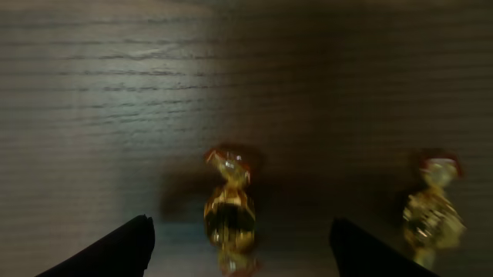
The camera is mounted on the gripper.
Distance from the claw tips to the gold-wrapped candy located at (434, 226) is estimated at 0.073 metres.
